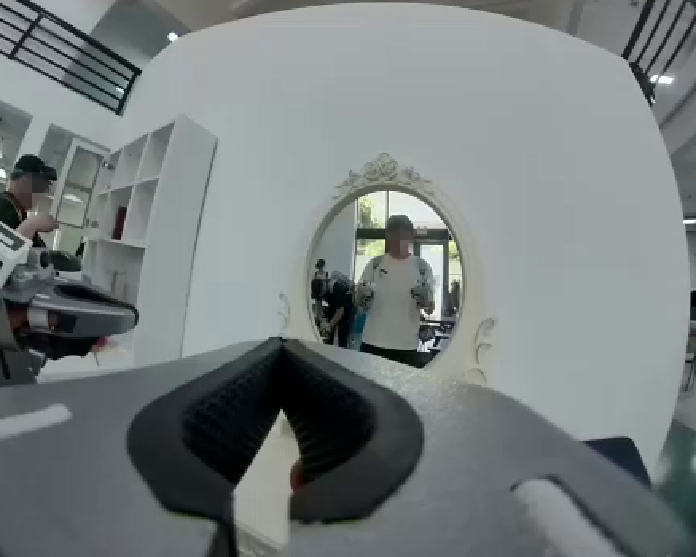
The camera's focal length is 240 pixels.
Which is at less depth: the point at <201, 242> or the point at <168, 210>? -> The point at <168, 210>
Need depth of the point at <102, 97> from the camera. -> Approx. 139.0 centimetres
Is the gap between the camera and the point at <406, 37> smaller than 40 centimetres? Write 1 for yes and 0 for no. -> 0
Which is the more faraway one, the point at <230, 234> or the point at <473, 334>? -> The point at <230, 234>
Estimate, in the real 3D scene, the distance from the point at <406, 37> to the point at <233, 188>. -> Approx. 95.6 centimetres
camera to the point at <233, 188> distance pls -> Approx. 88.3 centimetres
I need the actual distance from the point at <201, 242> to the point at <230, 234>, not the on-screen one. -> Approx. 19.0 centimetres
